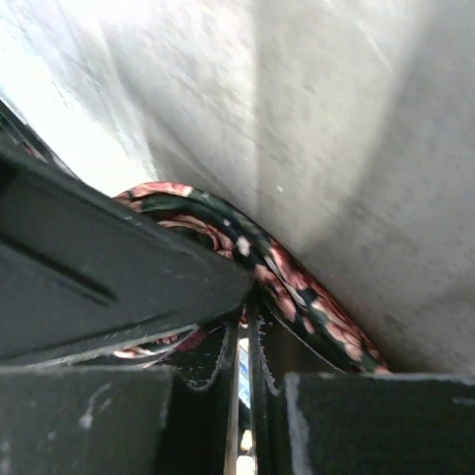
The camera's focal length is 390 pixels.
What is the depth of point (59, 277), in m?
0.098
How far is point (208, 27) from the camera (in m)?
0.065
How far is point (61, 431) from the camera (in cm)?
3.1
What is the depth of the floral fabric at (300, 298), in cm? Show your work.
Physical span ≈ 8.4 cm
Edge pixels: (149, 183), (384, 362)
Span in pixels = √((384 - 149)² + (362 - 183)²) = 295 px
Distance from the camera = focal length × physical span / span in pixels = 390 × 8.4 / 295 = 11.1 cm
